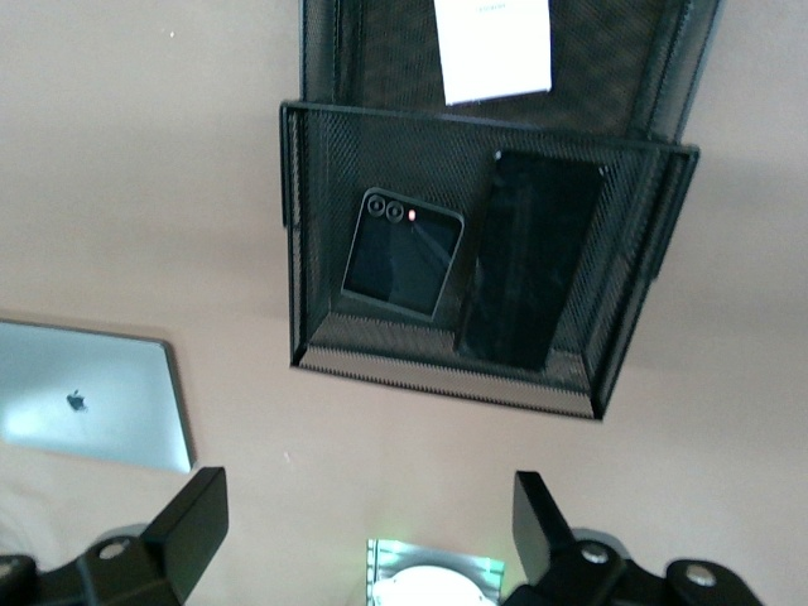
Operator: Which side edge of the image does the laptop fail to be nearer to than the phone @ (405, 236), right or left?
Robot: Right
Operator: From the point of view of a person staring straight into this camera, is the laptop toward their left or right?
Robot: Right
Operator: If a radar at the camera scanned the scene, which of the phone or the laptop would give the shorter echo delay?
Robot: The phone
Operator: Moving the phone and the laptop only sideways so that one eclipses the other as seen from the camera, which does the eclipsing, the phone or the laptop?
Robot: The phone
